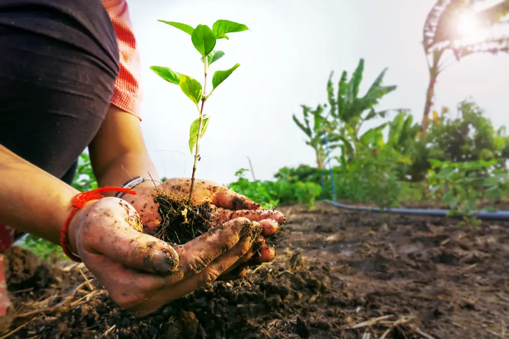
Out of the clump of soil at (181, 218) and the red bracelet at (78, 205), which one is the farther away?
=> the clump of soil
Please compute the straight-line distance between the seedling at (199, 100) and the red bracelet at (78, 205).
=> approximately 14.9 cm
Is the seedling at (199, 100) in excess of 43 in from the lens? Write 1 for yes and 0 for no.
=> 0
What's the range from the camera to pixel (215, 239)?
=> approximately 38.0 cm
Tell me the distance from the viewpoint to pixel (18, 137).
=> approximately 49.3 cm
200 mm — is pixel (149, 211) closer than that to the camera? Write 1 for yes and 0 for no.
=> 0
